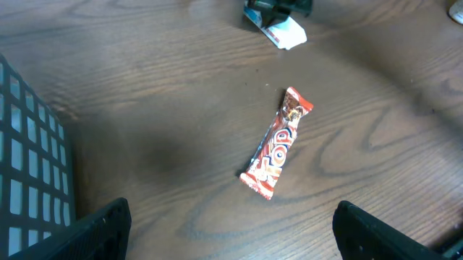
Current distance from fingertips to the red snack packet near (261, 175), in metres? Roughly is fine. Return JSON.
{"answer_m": 0.25}
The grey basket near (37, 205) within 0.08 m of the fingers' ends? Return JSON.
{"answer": false}
